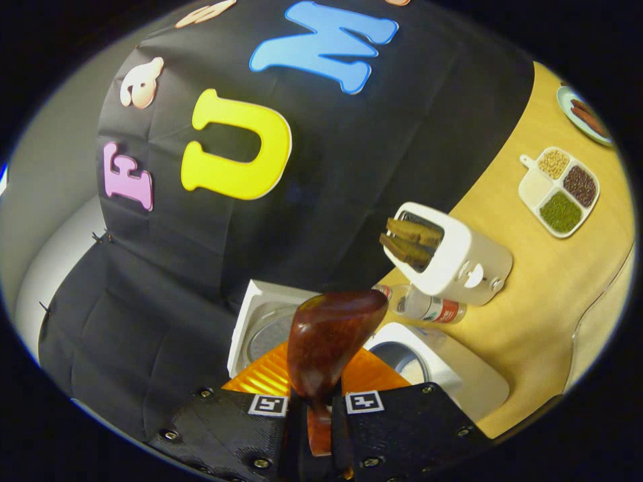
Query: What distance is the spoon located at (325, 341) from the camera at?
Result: Looks like 6.8 cm.
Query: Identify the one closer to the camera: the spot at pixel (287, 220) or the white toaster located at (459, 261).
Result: The white toaster located at (459, 261).
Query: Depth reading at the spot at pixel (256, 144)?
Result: That's 46.5 cm.
